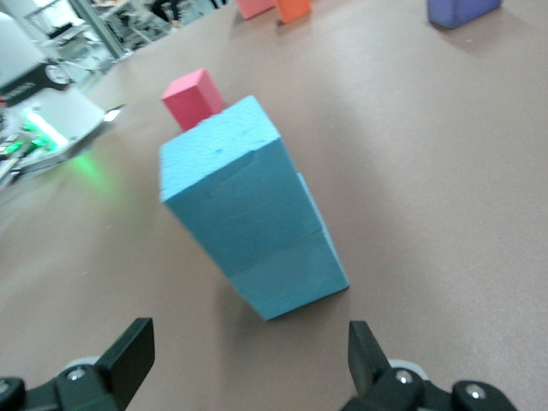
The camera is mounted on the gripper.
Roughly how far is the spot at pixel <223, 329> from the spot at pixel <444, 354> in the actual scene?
0.142 m.

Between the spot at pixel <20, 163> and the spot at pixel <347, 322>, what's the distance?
0.754 m.

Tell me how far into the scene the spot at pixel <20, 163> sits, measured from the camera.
0.673 m.

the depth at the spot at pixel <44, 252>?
0.421 m.

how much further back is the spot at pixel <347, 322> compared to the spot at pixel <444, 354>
0.033 m.

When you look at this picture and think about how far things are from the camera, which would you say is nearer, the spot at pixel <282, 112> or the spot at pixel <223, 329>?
The spot at pixel <223, 329>.

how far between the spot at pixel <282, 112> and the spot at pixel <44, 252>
0.354 m.

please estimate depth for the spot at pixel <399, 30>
0.458 m.

